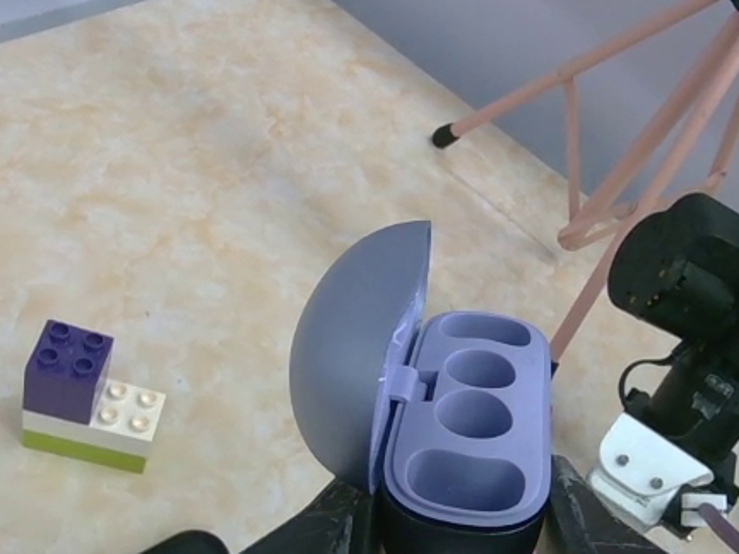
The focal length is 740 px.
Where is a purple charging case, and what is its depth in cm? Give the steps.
Position in the image: (419, 395)
Opposite edges: (334, 264), (535, 544)
Apparent size = √((535 − 334)² + (544 − 264)²) = 345 px
Actual size ≈ 5.7 cm
Depth = focal length × actual size ÷ apparent size = 740 × 5.7 ÷ 345 = 12.2 cm
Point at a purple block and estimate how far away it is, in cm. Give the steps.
Position in the image: (67, 365)
Opposite edges: (53, 415), (78, 328)
Apparent size = √((78 − 53)² + (415 − 328)²) = 91 px
Actual size ≈ 4.7 cm
Depth = focal length × actual size ÷ apparent size = 740 × 4.7 ÷ 91 = 38.2 cm
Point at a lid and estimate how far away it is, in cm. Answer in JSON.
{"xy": [360, 318], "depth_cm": 11.9}
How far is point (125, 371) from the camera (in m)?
0.451
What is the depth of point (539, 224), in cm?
73.9
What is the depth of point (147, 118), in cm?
58.2
